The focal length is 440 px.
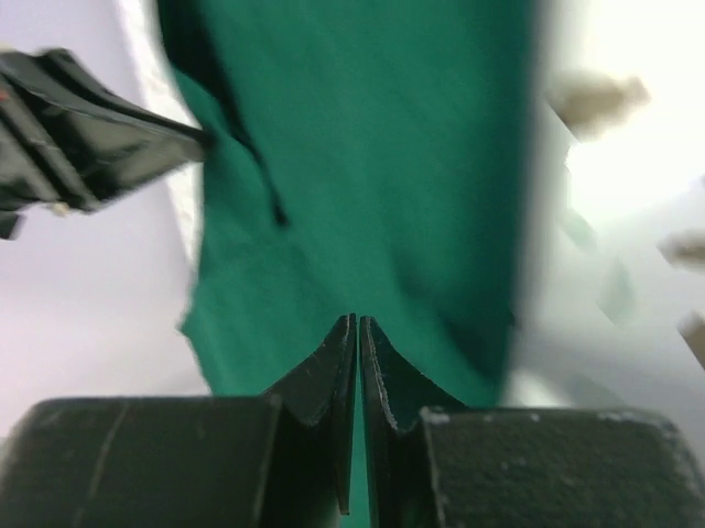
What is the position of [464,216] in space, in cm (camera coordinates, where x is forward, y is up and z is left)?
(12.4, 1.6, -3.0)

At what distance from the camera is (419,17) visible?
4.54 inches

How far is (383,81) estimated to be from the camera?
136mm

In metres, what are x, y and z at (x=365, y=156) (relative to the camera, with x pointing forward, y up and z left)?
(0.157, 0.041, -0.001)

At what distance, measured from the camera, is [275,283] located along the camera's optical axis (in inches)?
9.97

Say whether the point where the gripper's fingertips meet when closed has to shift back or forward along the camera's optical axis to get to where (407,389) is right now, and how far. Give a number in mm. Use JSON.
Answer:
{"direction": "back", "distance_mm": 67}

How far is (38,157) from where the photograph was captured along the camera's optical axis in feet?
0.883

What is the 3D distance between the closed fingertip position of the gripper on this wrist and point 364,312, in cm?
4.3

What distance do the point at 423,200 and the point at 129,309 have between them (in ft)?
2.573

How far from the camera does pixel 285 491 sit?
37mm

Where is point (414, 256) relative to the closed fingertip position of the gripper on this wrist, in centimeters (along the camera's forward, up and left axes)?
(0.0, 2.3, -2.0)

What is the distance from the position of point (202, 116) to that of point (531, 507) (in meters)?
0.310

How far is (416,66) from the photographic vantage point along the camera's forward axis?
0.399 ft

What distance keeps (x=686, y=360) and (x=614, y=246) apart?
28 millimetres

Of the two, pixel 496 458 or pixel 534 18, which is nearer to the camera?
pixel 496 458

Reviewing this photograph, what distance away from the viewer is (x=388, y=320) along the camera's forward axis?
0.178 m

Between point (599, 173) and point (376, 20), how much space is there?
0.268 ft

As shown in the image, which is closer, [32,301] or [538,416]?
[538,416]

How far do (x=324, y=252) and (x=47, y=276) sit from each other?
653 mm

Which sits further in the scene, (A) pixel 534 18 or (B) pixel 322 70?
(B) pixel 322 70

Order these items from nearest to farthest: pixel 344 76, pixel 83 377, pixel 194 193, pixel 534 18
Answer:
pixel 534 18 < pixel 344 76 < pixel 194 193 < pixel 83 377

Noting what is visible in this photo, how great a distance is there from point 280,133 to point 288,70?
0.035 metres

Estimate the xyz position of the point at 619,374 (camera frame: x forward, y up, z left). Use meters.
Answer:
(0.106, -0.026, -0.064)

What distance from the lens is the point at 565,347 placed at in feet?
0.383

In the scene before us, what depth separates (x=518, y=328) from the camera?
129 millimetres

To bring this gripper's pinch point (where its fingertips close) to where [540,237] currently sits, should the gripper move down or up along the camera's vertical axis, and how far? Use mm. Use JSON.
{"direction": "up", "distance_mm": 27}

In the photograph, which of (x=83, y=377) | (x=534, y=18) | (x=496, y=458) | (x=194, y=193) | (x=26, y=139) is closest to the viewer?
(x=496, y=458)
